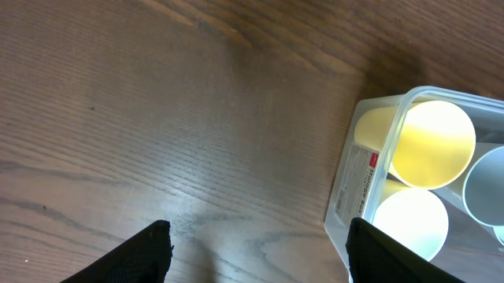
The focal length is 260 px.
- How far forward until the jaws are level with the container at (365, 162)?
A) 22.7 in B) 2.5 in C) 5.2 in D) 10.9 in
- C) 5.2 in
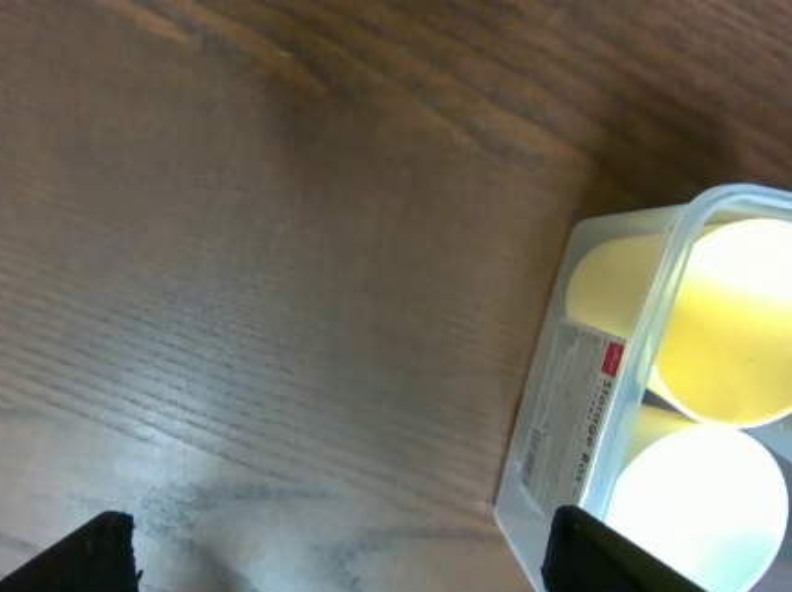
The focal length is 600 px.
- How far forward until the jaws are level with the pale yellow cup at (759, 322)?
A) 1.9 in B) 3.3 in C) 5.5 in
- C) 5.5 in
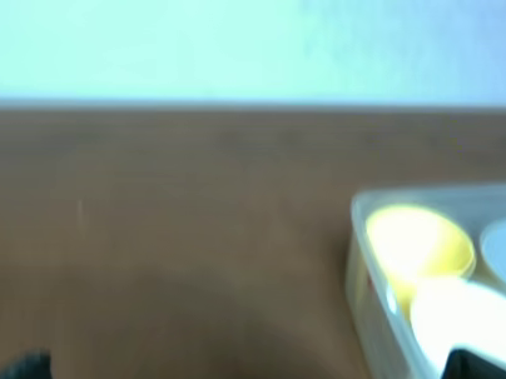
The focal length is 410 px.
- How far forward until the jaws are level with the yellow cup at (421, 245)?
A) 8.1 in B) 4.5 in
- A) 8.1 in
